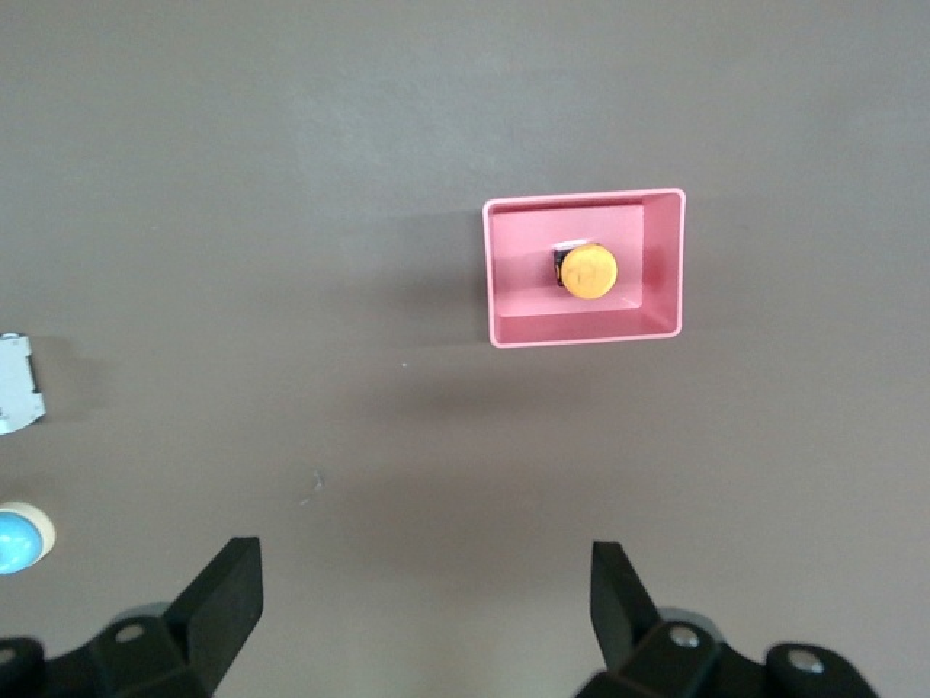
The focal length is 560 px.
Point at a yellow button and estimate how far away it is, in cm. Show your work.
Location: (589, 268)
Edge pixels: (570, 290), (609, 251)
Size in pixels = √((609 - 570)² + (290 - 251)²) = 55 px
Actual size ≈ 3.8 cm
Distance = focal length × actual size / size in pixels = 560 × 3.8 / 55 = 38.7 cm
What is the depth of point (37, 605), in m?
0.560
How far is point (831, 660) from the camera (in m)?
0.095
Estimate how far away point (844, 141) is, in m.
0.457
